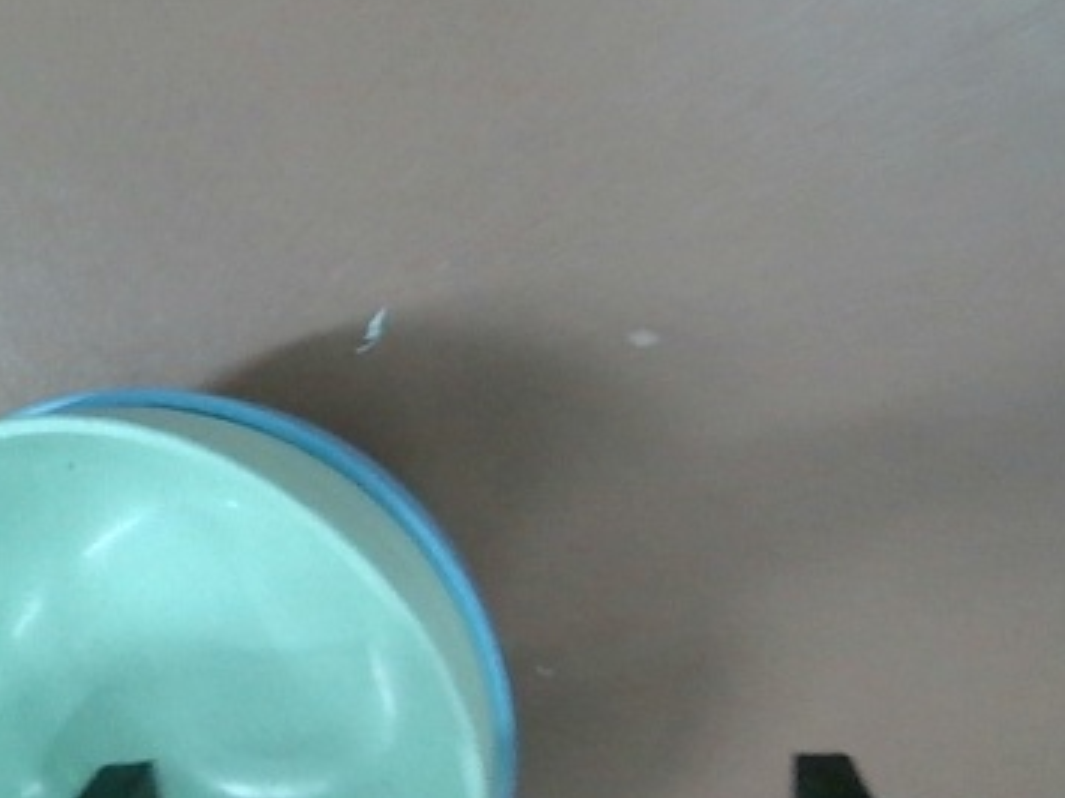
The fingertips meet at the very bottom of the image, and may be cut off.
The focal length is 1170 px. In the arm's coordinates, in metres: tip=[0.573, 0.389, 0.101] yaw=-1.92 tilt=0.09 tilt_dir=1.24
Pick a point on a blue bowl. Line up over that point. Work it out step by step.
Blue bowl: pixel (445, 556)
Spot straight below the gripper: (546, 573)
Error right in the image: about -0.014 m
Error up in the image: about 0.017 m
Image right, in the arm's axes = (cos(yaw), sin(yaw)) = (cos(-1.92), sin(-1.92)) = (-0.342, -0.940)
Image up, in the arm's axes = (-sin(yaw), cos(yaw)) = (0.940, -0.342)
Move = error right * image right + error up * image up = -0.014 * (-0.342, -0.940) + 0.017 * (0.940, -0.342) = (0.021, 0.007) m
Goal = tip + move = (0.573, 0.389) + (0.021, 0.007) = (0.594, 0.396) m
Distance to move = sqrt(0.021^2 + 0.007^2) = 0.022 m
Lined up to begin with (within 0.02 m)? 0.022 >= 0.02, so no
